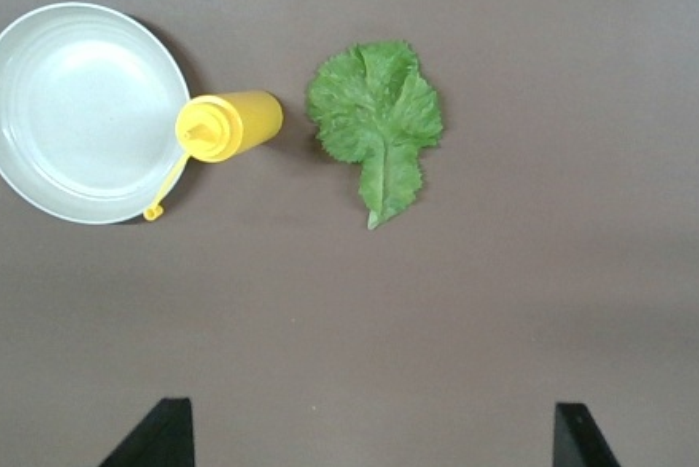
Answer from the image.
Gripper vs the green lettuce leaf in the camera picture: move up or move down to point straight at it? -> up
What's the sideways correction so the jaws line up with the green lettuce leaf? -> left 1.0 inches
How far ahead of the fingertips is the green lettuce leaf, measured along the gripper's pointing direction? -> about 15.8 inches
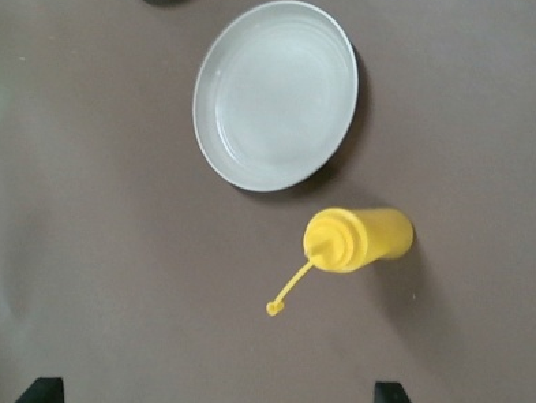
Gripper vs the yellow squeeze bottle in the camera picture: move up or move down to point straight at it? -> up
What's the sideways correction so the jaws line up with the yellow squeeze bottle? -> right 2.8 inches
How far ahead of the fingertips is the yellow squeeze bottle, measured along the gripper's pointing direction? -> about 7.8 inches
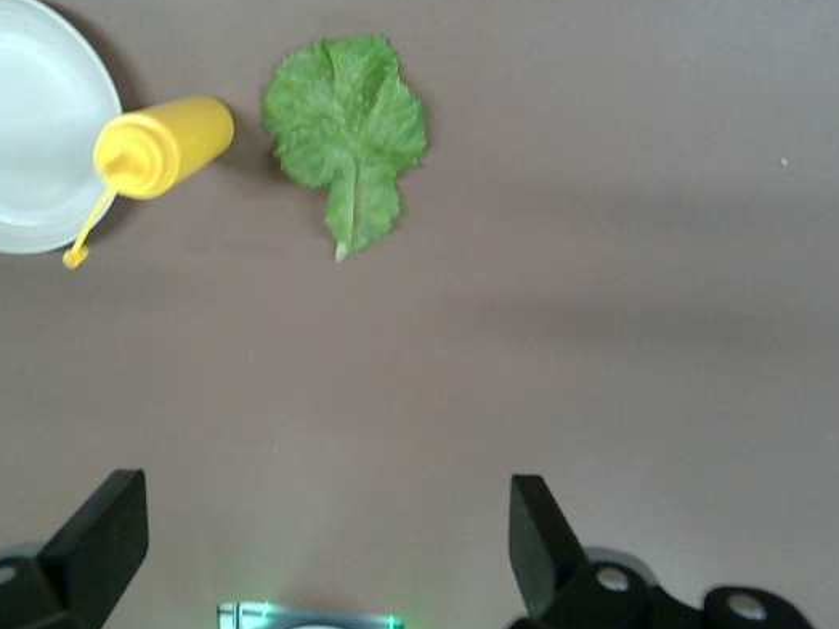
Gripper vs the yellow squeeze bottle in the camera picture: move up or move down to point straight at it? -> up
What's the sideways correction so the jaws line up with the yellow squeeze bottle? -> left 4.3 inches
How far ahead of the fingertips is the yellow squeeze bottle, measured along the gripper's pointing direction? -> about 7.3 inches
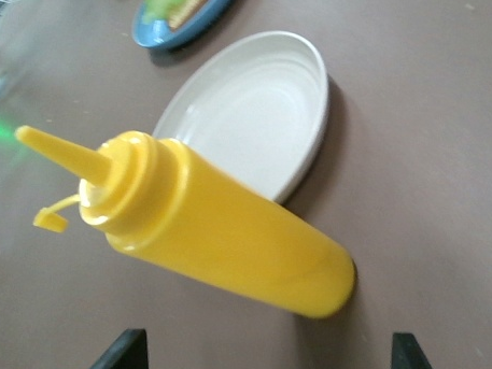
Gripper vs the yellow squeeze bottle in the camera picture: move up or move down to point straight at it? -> up
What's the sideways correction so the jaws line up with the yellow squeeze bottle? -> left 1.4 inches
